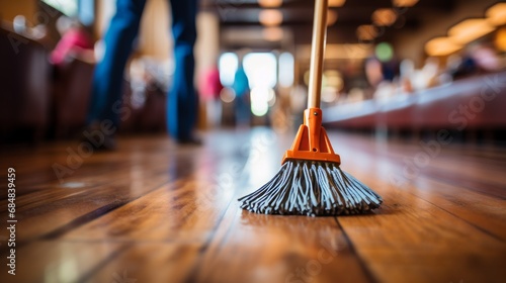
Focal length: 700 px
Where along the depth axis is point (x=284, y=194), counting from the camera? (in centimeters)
Roughly 159.0 cm.
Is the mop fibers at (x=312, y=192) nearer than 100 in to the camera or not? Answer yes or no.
Yes.
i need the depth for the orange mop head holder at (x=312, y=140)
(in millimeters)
Roughly 1622 mm.
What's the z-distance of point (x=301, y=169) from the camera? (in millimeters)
Roughly 1615 mm.
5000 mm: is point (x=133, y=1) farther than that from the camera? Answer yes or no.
No.
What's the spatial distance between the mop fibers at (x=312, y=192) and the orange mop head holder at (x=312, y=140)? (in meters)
Roughly 0.122 m.
